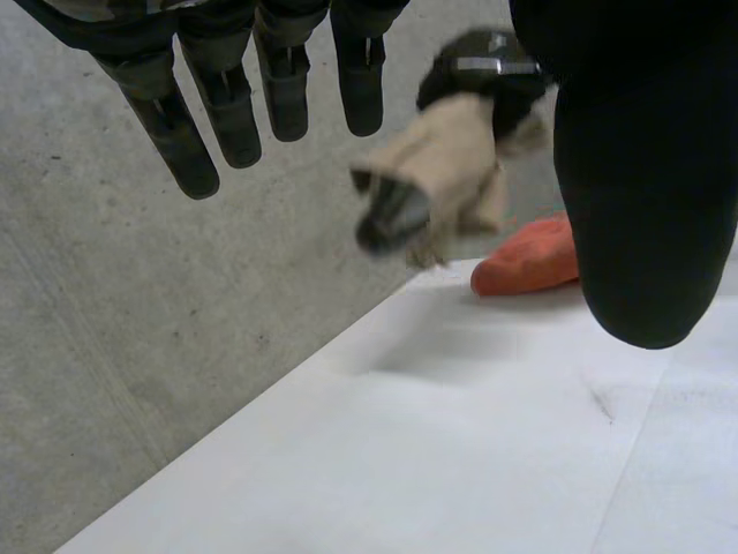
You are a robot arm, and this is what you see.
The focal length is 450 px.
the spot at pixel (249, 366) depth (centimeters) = 71.8
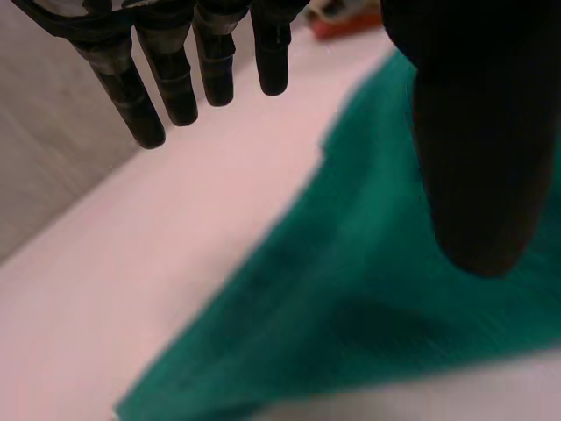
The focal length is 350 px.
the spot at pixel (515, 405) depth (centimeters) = 13.6
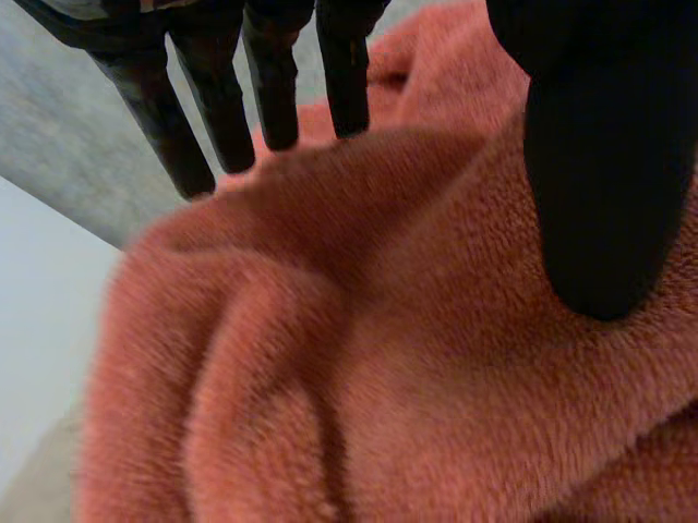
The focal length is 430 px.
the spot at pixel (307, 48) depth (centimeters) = 50.1
